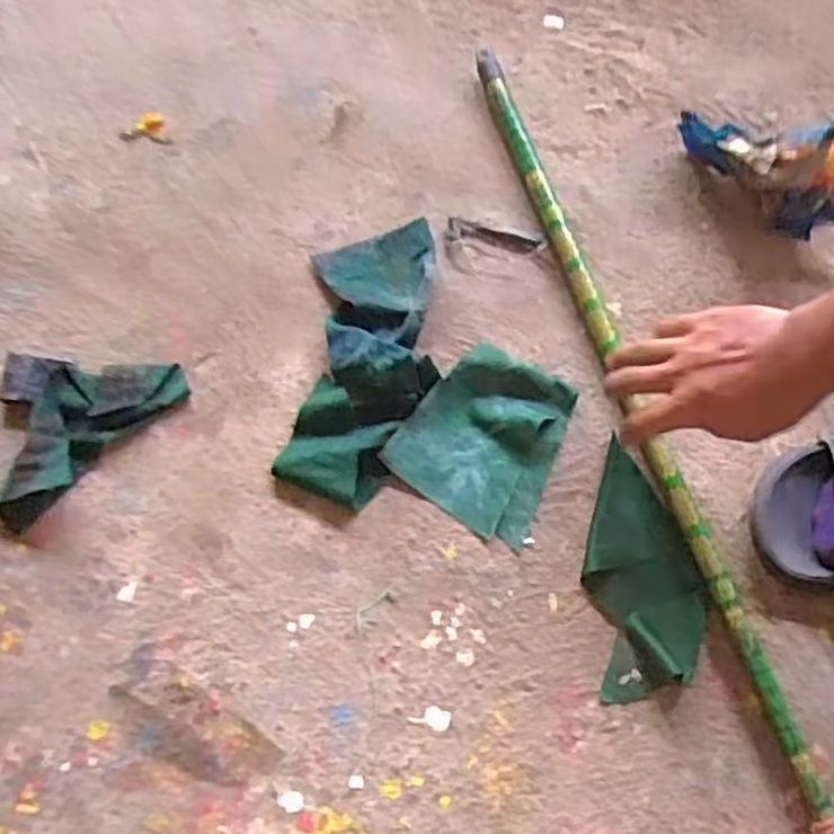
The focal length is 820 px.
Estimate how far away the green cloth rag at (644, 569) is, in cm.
62.8
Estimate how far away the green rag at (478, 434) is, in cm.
66.8
